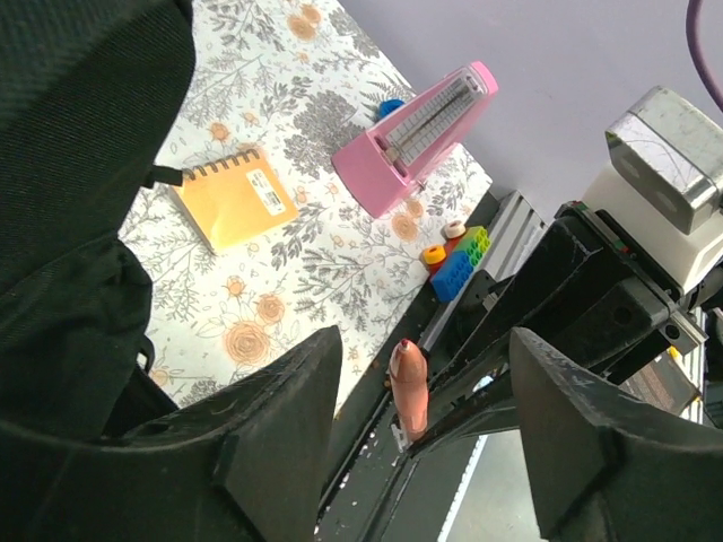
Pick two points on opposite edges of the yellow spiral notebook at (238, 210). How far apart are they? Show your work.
Real span ≈ 8.4 cm
Opposite edges: (215, 160), (251, 237)
Apparent span = √((251 − 215)² + (237 − 160)²) = 85 px
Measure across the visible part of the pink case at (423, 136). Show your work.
Real span ≈ 20.6 cm
Opposite edges: (350, 189), (496, 86)
Apparent span = √((496 − 350)² + (189 − 86)²) = 179 px
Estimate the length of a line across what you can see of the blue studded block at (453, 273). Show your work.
Real span ≈ 6.6 cm
Opposite edges: (437, 296), (467, 255)
Apparent span = √((467 − 437)² + (296 − 255)²) = 51 px
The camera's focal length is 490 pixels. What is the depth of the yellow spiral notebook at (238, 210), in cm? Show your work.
Distance = focal length × real span / apparent span = 490 × 8.4 / 85 = 48.4 cm
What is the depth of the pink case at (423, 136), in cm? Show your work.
Distance = focal length × real span / apparent span = 490 × 20.6 / 179 = 56.4 cm
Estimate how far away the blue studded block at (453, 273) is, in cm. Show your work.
Distance = focal length × real span / apparent span = 490 × 6.6 / 51 = 63.4 cm
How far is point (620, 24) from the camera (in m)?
0.621
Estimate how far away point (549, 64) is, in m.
0.686
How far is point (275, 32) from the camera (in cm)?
61.2
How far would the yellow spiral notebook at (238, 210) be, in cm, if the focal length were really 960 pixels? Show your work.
Distance = focal length × real span / apparent span = 960 × 8.4 / 85 = 94.9 cm
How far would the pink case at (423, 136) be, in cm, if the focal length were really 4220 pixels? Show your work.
Distance = focal length × real span / apparent span = 4220 × 20.6 / 179 = 485.7 cm
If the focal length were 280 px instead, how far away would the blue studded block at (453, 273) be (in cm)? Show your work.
Distance = focal length × real span / apparent span = 280 × 6.6 / 51 = 36.2 cm
